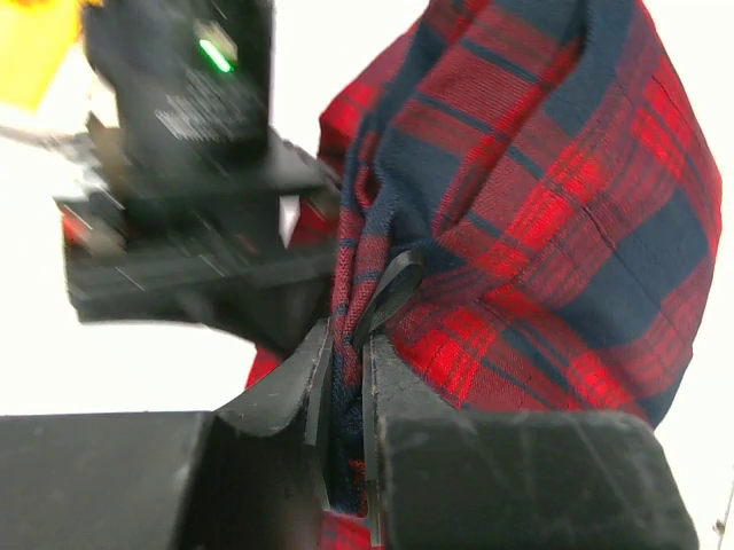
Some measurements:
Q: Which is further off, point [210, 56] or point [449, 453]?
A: point [210, 56]
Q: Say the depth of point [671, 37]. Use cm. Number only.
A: 27.3
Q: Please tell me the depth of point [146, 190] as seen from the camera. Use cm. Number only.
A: 13.7
